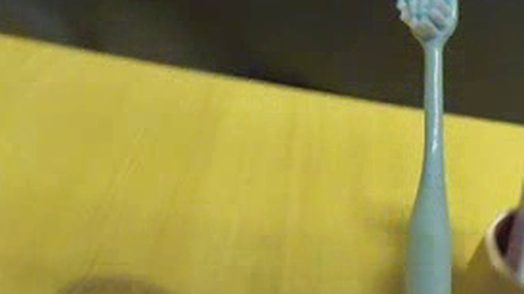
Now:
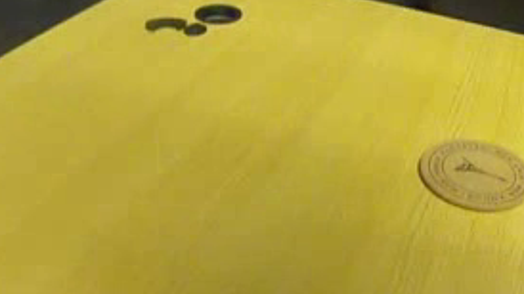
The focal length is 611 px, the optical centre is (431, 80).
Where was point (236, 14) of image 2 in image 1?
out of view
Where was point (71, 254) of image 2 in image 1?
out of view
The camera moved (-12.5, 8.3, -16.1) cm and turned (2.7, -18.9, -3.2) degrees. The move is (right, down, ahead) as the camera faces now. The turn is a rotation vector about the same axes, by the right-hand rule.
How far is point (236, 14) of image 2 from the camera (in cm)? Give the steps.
Same point in image 1: out of view, so can't triangulate
Depth ≈ 64.9 cm
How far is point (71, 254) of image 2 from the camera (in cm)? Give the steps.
Same point in image 1: out of view, so can't triangulate
Depth ≈ 31.5 cm
